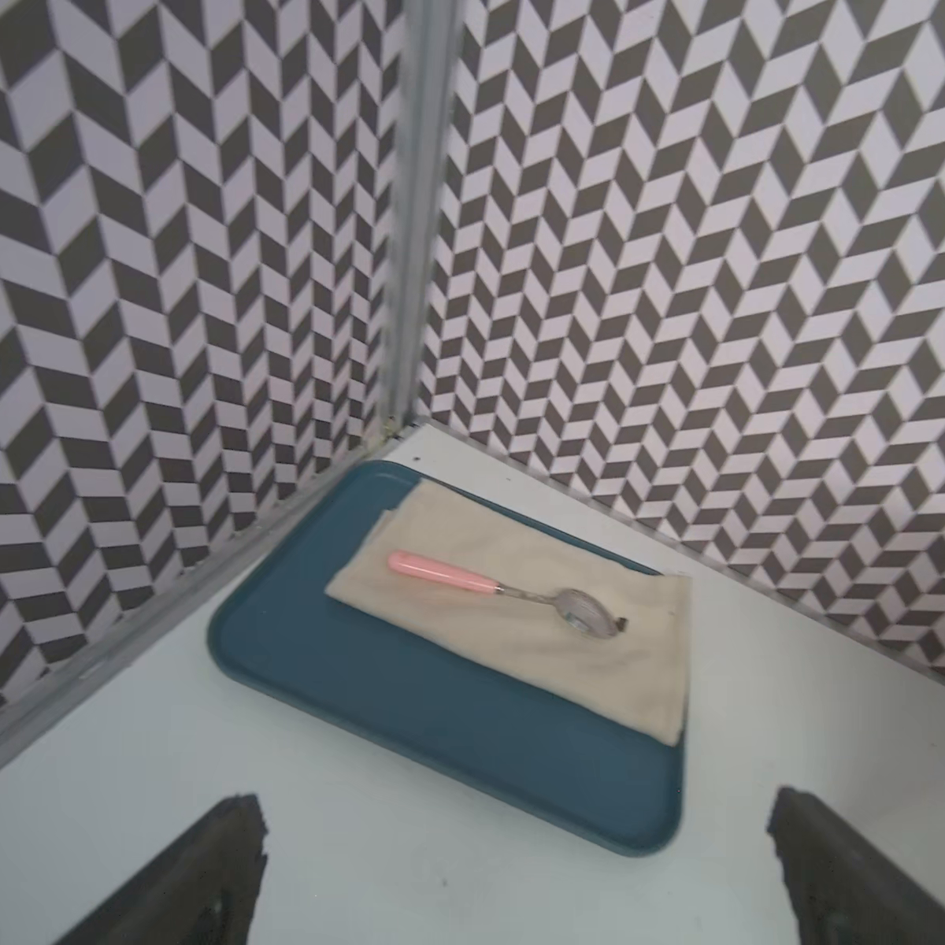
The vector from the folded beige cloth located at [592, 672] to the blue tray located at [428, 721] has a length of 120 millimetres.
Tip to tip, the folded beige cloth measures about 275 millimetres.
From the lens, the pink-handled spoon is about 420 millimetres away.
